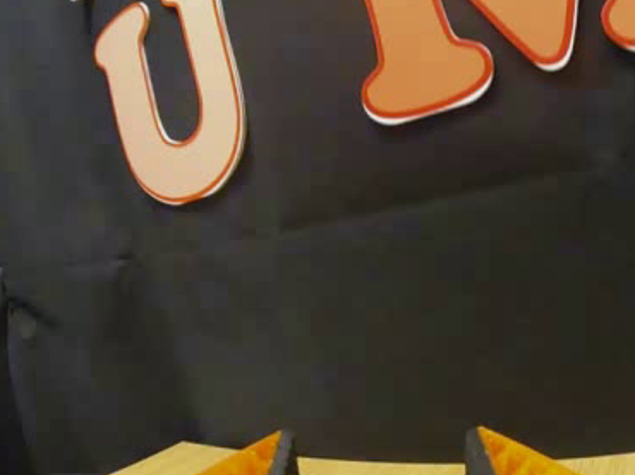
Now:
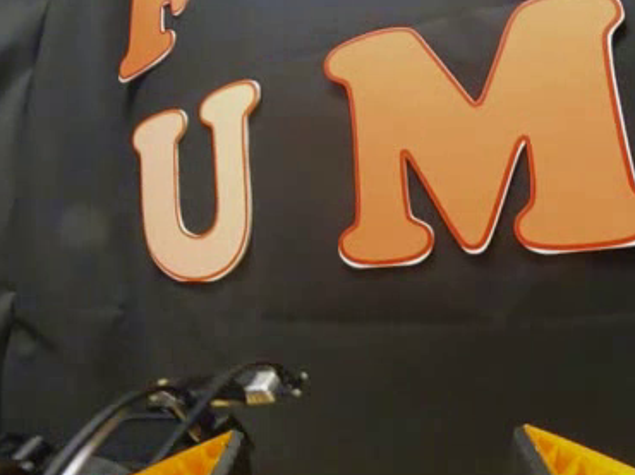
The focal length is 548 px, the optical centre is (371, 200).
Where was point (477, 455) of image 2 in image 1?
[609, 355]
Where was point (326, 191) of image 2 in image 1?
[331, 35]
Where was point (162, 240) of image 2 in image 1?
[146, 160]
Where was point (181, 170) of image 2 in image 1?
[150, 69]
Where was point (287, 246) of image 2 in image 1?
[294, 121]
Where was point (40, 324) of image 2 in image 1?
[36, 299]
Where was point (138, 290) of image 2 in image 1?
[135, 232]
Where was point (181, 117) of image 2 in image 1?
[140, 10]
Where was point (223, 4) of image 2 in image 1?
out of view
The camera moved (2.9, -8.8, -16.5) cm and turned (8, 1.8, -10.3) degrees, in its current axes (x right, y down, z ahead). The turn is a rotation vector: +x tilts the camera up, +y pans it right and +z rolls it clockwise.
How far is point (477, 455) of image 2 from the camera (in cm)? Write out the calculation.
Same point in image 1: (609, 355)
Lens distortion: too large to triangulate
Estimated depth ≈ 51.9 cm
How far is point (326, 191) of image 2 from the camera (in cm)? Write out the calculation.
Same point in image 1: (331, 35)
Lens distortion: too large to triangulate
Estimated depth ≈ 64.4 cm
